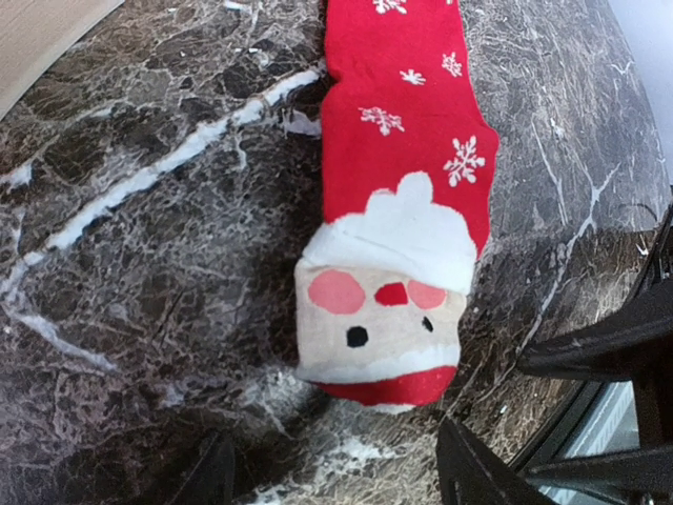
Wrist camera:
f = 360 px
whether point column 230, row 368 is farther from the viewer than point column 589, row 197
No.
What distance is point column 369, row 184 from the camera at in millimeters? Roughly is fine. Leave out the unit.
100
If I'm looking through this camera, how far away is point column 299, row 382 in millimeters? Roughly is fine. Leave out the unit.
116
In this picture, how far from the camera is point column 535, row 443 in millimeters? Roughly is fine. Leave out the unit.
183
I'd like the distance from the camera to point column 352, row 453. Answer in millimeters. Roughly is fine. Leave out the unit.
125
